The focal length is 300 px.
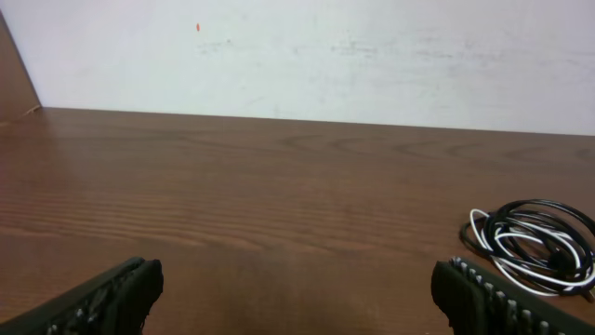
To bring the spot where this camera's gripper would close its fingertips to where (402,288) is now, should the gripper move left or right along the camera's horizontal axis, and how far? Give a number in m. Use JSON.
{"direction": "right", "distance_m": 0.098}

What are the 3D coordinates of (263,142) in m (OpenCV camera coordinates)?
(-0.063, -0.043, 0.527)

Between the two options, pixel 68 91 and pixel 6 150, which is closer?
pixel 6 150

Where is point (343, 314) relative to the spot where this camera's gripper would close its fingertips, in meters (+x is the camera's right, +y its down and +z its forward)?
(0.039, 0.093, 0.164)

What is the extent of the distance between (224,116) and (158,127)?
0.127 m

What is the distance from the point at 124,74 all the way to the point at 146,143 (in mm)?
183

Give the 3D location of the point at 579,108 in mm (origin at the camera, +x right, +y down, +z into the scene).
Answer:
(547, -116, 584)

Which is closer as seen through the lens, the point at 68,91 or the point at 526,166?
the point at 526,166

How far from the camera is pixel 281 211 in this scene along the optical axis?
1.222 ft

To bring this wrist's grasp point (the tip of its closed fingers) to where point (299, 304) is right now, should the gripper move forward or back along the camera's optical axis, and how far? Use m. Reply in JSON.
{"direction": "forward", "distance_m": 0.171}

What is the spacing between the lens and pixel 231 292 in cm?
27.4

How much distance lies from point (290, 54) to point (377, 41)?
0.158 metres

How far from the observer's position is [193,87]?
1.946 ft

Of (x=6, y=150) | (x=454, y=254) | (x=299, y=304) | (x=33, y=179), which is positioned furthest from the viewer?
(x=6, y=150)

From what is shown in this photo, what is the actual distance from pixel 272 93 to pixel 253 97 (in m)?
0.040

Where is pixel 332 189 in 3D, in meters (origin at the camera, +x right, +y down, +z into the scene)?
(0.045, 0.030, 0.417)

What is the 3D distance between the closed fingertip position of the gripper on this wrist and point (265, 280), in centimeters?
20.8

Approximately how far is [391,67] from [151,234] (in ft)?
1.570

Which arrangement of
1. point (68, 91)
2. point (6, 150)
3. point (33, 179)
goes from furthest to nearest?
point (68, 91) → point (6, 150) → point (33, 179)

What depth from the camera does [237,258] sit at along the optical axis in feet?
1.012

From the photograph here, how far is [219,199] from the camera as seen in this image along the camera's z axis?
388 mm

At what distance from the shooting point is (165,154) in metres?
0.477

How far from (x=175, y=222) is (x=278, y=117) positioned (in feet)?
1.089

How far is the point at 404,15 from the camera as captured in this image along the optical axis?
51.2cm

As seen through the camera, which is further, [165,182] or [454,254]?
[165,182]

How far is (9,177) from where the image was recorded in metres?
0.411

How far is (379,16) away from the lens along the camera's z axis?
0.514m
